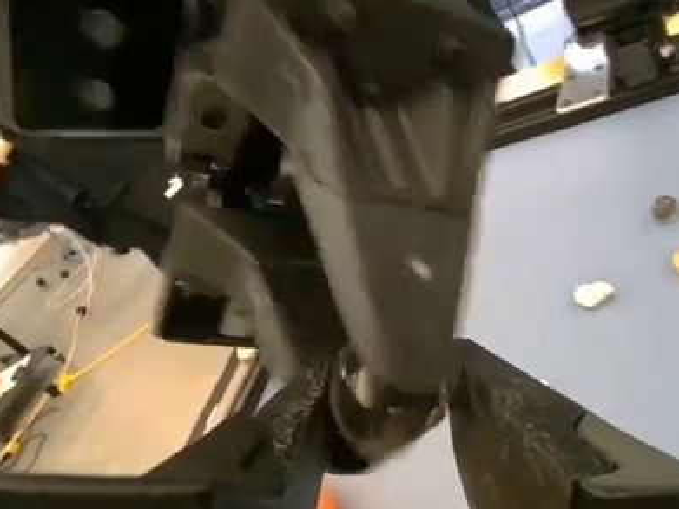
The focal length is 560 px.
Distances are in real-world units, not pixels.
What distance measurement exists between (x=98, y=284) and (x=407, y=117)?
4200mm

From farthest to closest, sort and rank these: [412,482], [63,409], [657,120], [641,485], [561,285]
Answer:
[63,409]
[657,120]
[561,285]
[412,482]
[641,485]

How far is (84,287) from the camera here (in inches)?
152.77

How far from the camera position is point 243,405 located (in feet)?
1.817

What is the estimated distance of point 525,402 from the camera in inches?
3.13

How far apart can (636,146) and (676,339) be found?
0.756ft

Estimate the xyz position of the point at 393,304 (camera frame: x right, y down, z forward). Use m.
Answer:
(0.009, 0.009, 0.094)

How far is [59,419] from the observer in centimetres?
285.8

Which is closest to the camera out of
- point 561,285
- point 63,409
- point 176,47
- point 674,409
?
point 176,47

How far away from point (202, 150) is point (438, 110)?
75mm

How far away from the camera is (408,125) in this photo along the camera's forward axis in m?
0.115

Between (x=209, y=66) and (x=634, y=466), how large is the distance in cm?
13.8

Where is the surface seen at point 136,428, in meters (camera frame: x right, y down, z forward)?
(-0.877, 0.749, 2.380)

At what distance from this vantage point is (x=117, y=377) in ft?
9.304

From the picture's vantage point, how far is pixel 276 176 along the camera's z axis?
165 millimetres

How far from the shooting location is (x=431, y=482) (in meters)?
0.388

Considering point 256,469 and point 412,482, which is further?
point 412,482

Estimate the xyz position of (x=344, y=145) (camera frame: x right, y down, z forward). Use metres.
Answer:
(0.001, -0.020, 0.105)

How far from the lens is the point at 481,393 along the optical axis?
88 mm

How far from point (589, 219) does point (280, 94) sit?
1.452 ft

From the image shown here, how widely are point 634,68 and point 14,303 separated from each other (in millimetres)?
4509

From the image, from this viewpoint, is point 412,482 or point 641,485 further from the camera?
point 412,482
